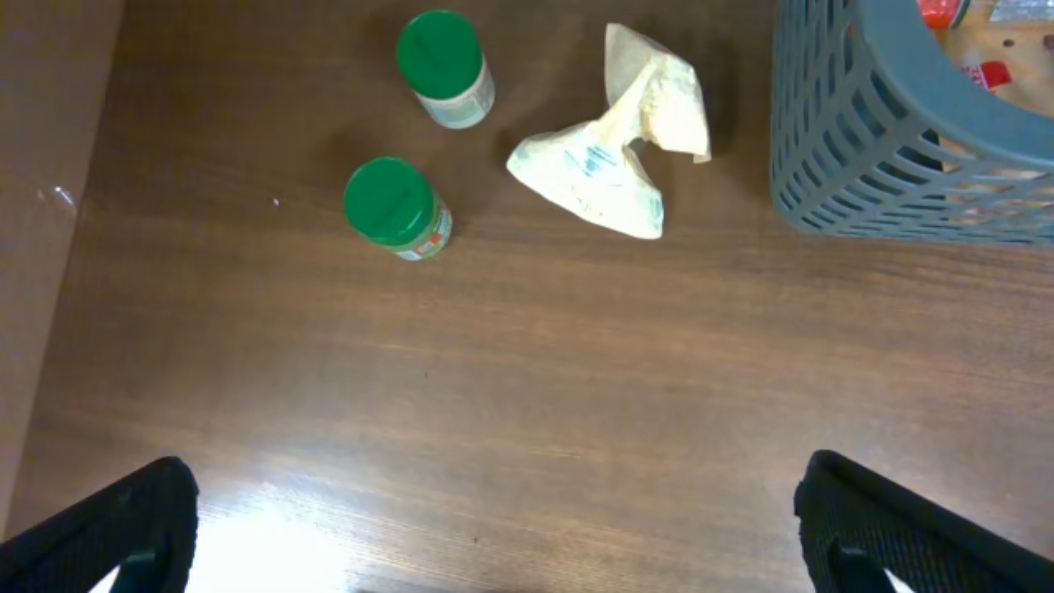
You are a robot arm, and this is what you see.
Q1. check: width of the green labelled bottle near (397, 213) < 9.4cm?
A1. Yes

